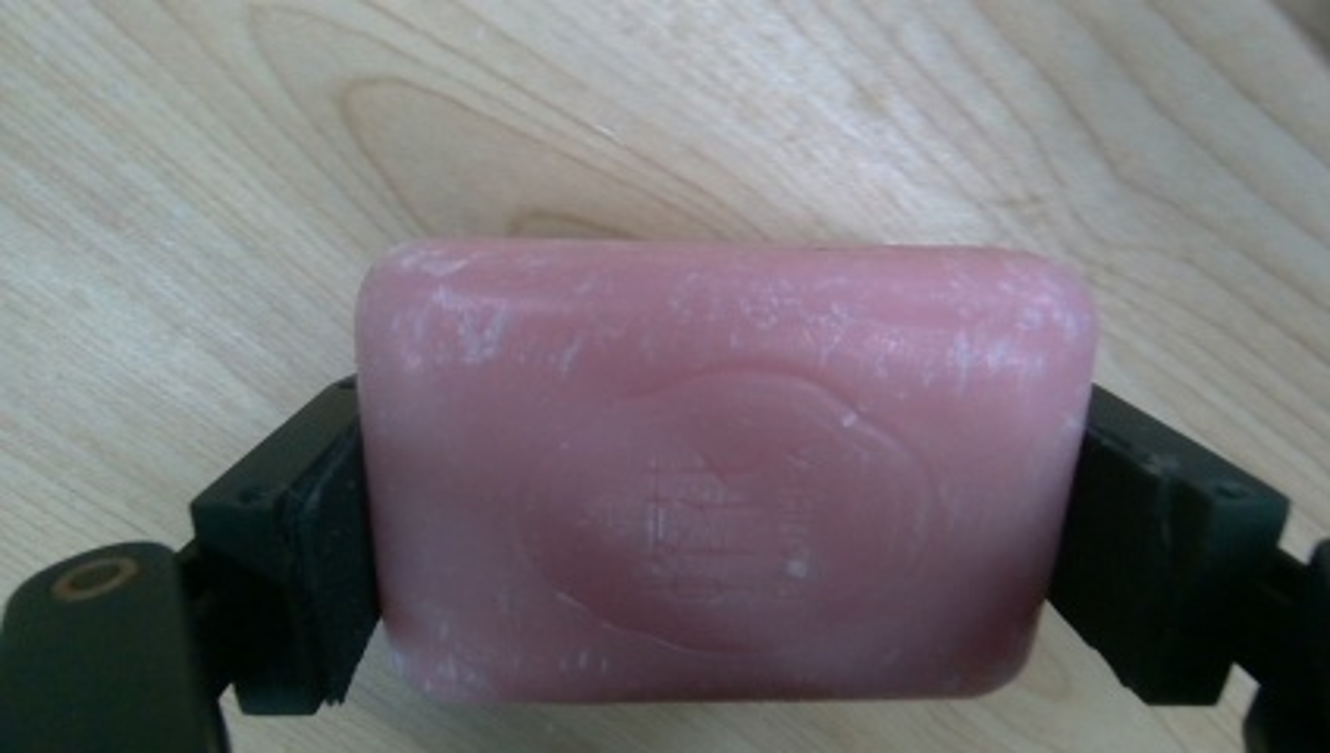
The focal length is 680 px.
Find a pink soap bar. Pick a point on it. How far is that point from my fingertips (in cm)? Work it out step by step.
Where the fingertips would meet: pixel (717, 428), depth ≈ 11.2 cm
Pink soap bar: pixel (723, 447), depth ≈ 6.8 cm
Forward = object depth − fingertip depth = 6.8 − 11.2 = -4.4 cm
Right of the fingertips ≈ -0.3 cm
Down from the fingertips ≈ -0.1 cm
Distance = √(forward² + right² + down²) = √((-4.4)² + (-0.3)² + (-0.1)²) = 4.4 cm
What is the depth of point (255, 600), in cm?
6.3
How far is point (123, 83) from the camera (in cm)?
9.6
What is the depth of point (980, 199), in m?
0.102
